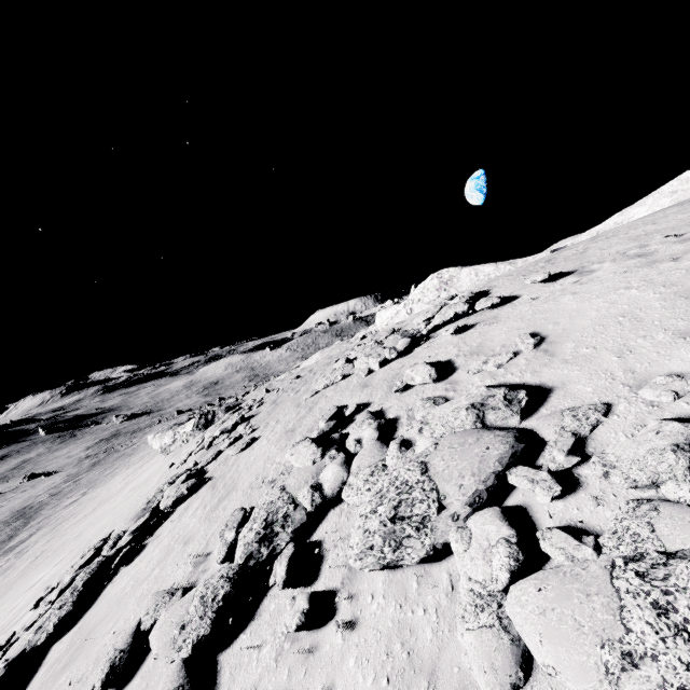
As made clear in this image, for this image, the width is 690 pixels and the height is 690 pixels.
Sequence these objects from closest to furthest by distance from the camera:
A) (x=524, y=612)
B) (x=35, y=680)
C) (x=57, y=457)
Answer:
(x=524, y=612) < (x=35, y=680) < (x=57, y=457)

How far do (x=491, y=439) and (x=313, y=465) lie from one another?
4.04 m

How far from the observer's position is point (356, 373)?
13492 mm

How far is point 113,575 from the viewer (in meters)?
10.2

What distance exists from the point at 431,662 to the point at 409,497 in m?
1.82

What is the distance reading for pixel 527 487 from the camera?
4.46m

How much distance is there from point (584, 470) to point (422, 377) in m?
4.39

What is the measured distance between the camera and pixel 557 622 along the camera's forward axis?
3.17 m

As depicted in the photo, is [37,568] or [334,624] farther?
[37,568]

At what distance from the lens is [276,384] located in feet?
95.1

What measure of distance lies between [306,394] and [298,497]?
306 inches

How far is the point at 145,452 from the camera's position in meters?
45.1

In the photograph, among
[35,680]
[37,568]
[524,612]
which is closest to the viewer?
[524,612]

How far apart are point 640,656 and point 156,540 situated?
11.8m

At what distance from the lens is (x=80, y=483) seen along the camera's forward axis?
41.8 metres

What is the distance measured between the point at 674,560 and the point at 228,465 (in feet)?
40.3

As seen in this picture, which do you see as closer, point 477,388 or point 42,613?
point 477,388

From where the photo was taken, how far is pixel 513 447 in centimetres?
499

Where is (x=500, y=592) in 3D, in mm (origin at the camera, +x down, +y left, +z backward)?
(2713, -1708, -3783)

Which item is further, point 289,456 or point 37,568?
point 37,568

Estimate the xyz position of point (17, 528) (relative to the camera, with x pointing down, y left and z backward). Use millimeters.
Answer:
(17583, 31298, -33000)

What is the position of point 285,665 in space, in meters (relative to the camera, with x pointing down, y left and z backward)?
(4.38, 0.82, -4.71)

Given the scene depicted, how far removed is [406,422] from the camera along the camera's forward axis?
7.70 meters
